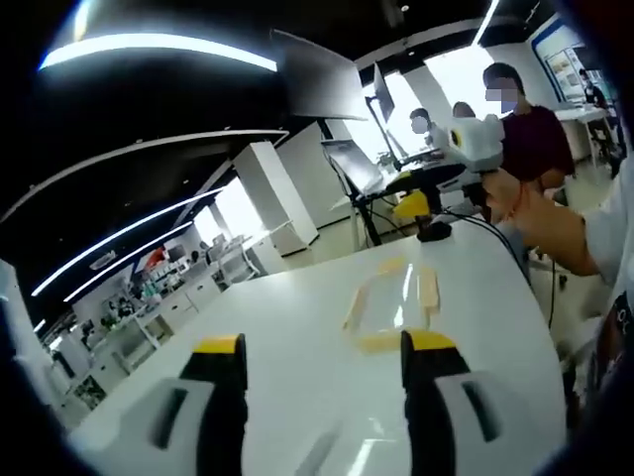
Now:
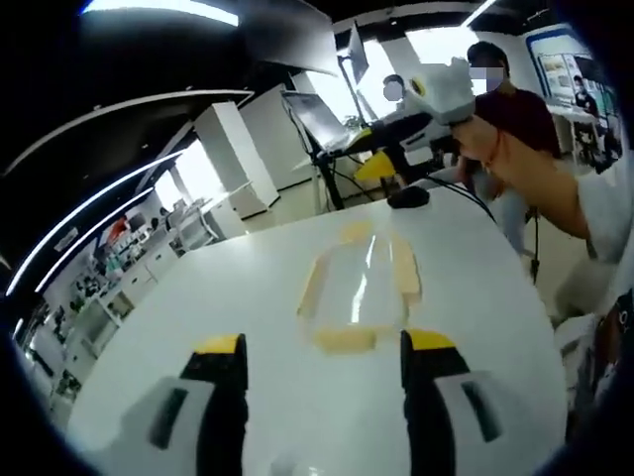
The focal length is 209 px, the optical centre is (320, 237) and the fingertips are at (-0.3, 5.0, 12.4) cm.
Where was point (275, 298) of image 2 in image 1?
[323, 320]
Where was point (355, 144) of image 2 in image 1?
[390, 187]
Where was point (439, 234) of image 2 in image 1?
[458, 262]
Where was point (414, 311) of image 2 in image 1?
[433, 322]
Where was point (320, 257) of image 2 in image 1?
[361, 288]
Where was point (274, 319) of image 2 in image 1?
[322, 335]
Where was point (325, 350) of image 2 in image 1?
[365, 354]
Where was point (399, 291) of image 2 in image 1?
[423, 308]
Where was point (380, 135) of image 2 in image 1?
[417, 180]
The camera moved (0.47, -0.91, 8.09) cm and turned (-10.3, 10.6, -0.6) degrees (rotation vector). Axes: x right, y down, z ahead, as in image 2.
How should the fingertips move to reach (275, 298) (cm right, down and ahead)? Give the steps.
Match in image 1: (323, 320)
Lens distortion: too large to triangulate
Depth by eye ≈ 33.2 cm
Right of the camera ≈ -7.5 cm
Down from the camera ≈ 10.2 cm
From the fingertips = (right, down, depth) - fingertips = (-7.5, 10.2, 33.2) - (-0.3, 5.0, 12.4) = (-7.2, 5.2, 20.8) cm
Would the fingertips close on that exact spot? no
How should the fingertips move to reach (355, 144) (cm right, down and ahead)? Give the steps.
Match in image 1: (390, 187)
Lens distortion: too large to triangulate
Depth by eye ≈ 26.4 cm
Right of the camera ≈ 4.7 cm
Down from the camera ≈ -12.7 cm
From the fingertips = (right, down, depth) - fingertips = (4.7, -12.7, 26.4) - (-0.3, 5.0, 12.4) = (5.0, -17.7, 14.0) cm
Would the fingertips close on that exact spot? no
